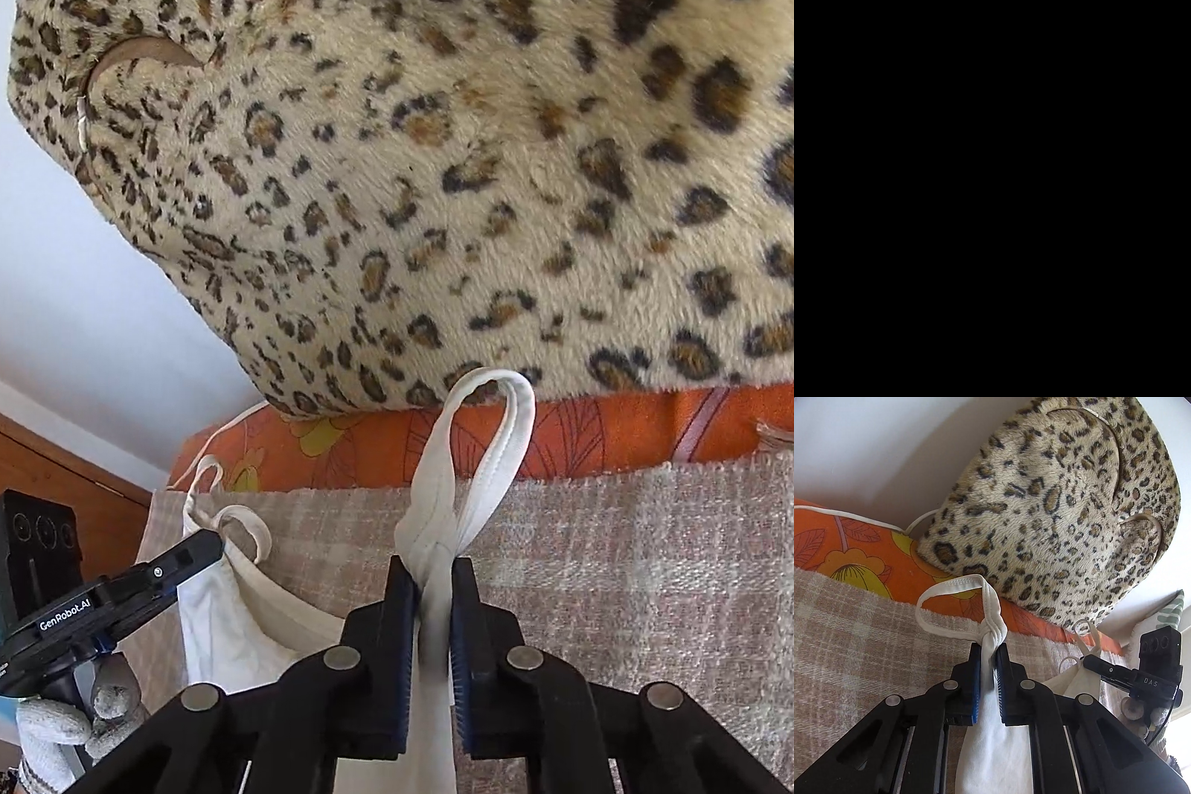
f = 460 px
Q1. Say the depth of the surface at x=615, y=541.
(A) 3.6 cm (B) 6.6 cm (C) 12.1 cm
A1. C

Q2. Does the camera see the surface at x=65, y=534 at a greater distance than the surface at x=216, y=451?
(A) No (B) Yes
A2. A

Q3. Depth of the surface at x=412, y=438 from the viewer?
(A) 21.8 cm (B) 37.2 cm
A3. A

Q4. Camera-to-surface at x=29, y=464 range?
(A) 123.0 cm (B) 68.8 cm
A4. A

